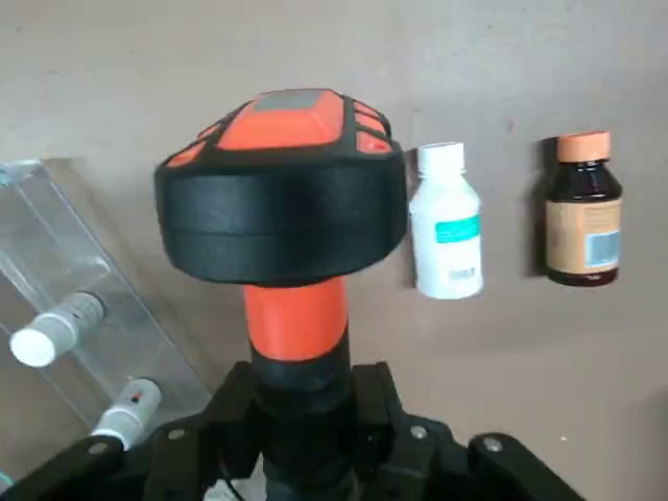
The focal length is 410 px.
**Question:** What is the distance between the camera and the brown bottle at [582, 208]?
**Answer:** Its depth is about 0.255 meters.

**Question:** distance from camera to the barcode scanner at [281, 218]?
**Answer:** Around 0.075 meters.

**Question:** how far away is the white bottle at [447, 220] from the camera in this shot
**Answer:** That's 0.253 meters.

